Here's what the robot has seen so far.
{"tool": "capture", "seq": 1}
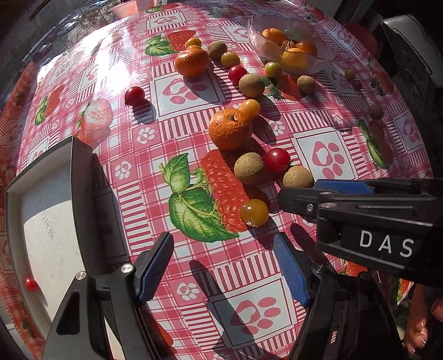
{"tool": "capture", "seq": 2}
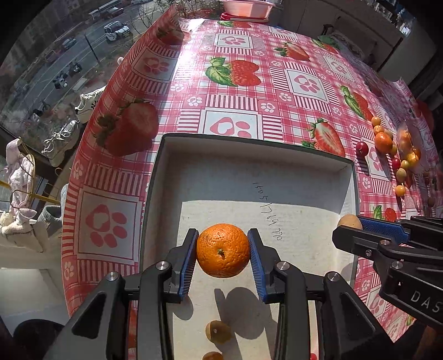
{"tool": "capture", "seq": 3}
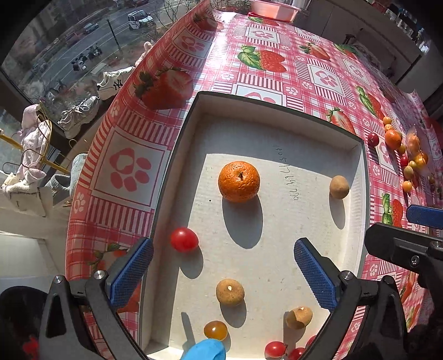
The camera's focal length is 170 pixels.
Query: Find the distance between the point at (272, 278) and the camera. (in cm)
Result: 14.7 centimeters.
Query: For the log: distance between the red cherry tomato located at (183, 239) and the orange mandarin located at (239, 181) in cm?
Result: 6.7 centimeters.
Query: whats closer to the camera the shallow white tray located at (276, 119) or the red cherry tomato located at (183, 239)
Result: The red cherry tomato.
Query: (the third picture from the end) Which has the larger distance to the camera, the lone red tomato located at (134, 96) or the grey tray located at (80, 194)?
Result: The lone red tomato.
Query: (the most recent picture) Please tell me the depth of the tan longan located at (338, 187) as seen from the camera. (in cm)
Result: 15.0 centimeters.
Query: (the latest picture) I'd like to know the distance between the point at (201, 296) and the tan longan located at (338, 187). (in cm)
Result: 17.8 centimeters.
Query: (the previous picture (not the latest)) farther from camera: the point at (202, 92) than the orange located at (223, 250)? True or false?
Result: True.
